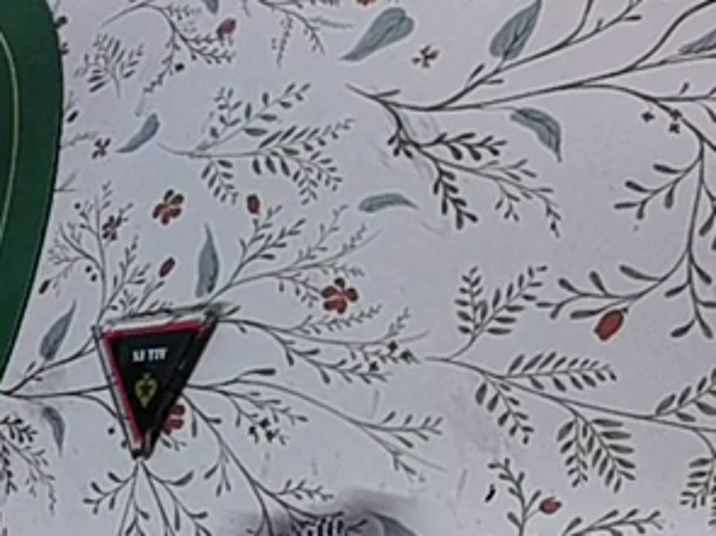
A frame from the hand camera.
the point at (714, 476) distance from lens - 22.4 centimetres
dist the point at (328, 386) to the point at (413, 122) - 10.6 centimetres
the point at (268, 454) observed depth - 30.0 centimetres
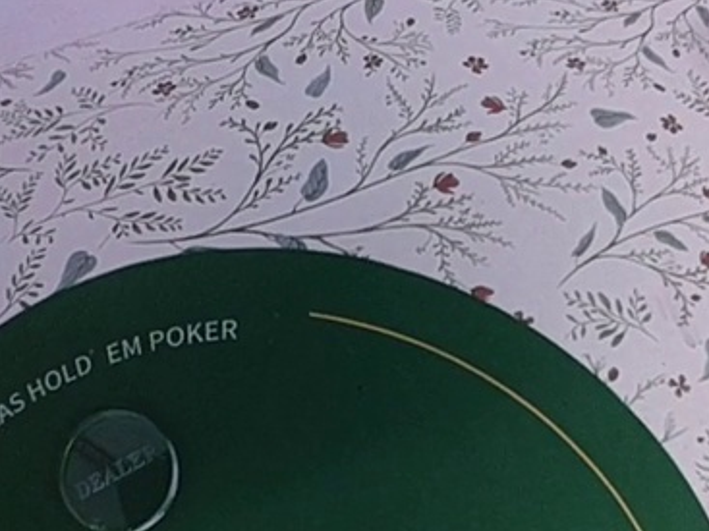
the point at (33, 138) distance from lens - 40.6 centimetres
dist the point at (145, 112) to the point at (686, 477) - 38.7 centimetres
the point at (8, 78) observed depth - 43.8 centimetres
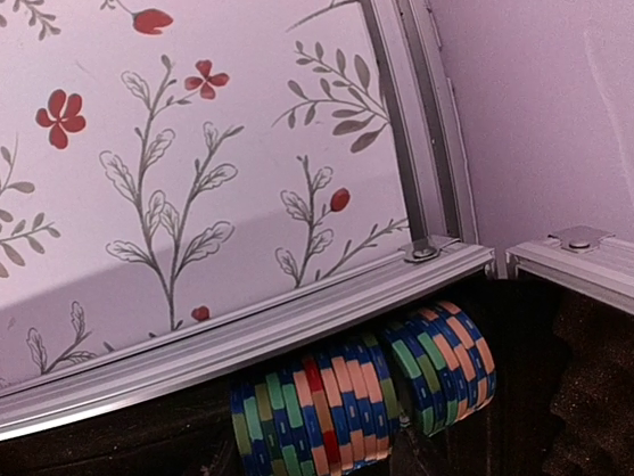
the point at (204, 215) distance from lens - 11.1 centimetres
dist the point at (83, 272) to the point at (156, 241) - 2.5 centimetres
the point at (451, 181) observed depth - 19.2 centimetres
